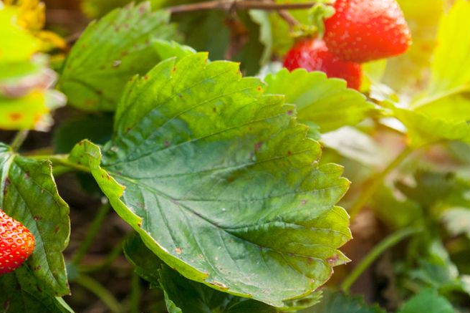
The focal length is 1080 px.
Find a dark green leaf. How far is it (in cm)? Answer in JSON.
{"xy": [223, 180], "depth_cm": 32.7}
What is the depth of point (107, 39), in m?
0.380
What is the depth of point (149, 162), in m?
0.338
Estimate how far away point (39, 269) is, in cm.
31.0
